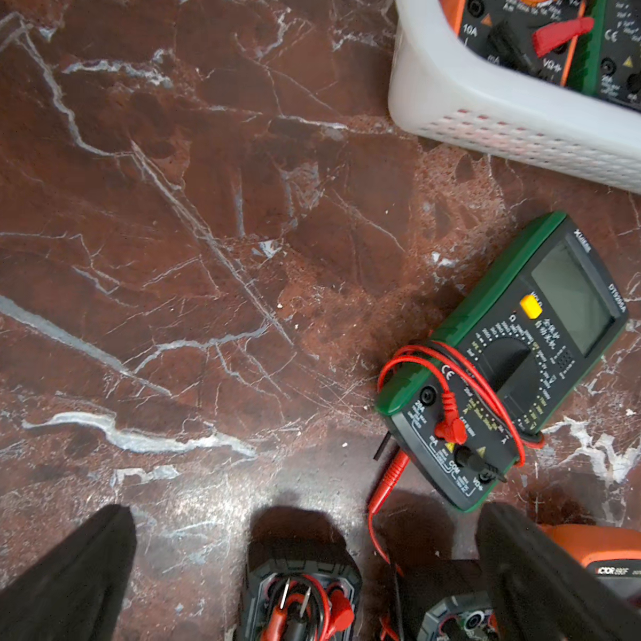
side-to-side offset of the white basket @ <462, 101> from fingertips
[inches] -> About 2.2 inches right, I think.
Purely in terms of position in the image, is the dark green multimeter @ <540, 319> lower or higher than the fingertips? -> In the image, the dark green multimeter @ <540, 319> appears higher than the fingertips.
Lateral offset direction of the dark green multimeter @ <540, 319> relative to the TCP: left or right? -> It's right for the dark green multimeter @ <540, 319>.
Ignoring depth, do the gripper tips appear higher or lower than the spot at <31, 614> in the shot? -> The gripper tips are higher in the shot.
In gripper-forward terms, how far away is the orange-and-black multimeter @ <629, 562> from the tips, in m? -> Roughly 0.068 metres.
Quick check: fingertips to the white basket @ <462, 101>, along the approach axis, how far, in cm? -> The white basket @ <462, 101> is 8.1 centimetres ahead.
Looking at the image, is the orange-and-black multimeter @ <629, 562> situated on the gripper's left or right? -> From what I can see, right.
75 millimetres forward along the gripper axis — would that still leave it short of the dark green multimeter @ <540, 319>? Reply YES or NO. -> YES
